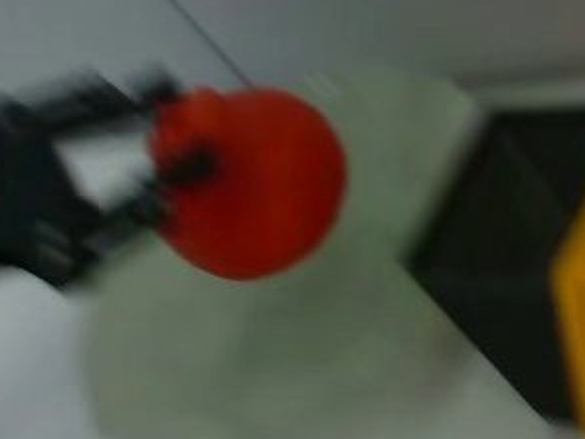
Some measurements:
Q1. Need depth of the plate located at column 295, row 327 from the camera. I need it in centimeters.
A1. Depth: 54.5cm.

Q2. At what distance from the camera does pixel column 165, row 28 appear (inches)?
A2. I'd say 27.0in.

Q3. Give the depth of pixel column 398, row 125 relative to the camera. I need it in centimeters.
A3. Around 57.0cm.

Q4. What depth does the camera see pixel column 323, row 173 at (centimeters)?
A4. Close to 46.7cm.

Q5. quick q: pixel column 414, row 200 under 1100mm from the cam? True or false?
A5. True

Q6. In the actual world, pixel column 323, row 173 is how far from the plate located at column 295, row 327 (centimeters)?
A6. Around 10.4cm, point to point.

